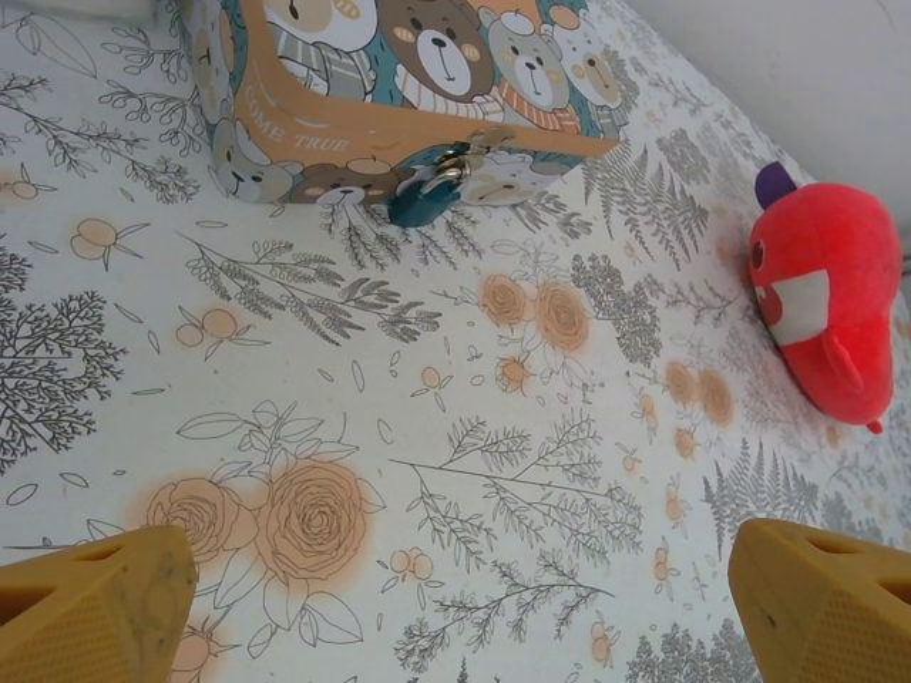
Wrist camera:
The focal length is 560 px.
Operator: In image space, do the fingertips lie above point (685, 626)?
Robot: yes
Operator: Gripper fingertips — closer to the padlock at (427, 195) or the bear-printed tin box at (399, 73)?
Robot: the bear-printed tin box
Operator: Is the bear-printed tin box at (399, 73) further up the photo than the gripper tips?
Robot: yes
